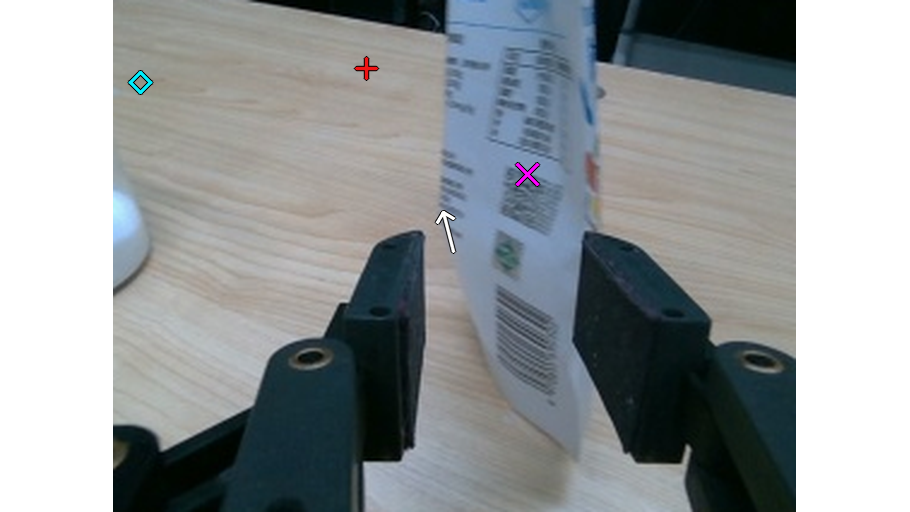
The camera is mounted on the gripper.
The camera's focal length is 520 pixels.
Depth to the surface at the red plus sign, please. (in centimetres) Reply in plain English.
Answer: About 44.9 cm from the camera.
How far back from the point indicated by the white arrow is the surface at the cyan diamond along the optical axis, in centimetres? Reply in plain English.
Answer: Depth difference is 22.5 cm.
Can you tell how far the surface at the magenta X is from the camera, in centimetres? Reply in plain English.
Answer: Looks like 14.6 cm.
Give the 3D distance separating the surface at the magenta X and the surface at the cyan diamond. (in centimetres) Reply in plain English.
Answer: Roughly 38.3 cm in a straight line.
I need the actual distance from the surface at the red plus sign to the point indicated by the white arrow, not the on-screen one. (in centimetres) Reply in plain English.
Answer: About 31.7 cm, straight-line.
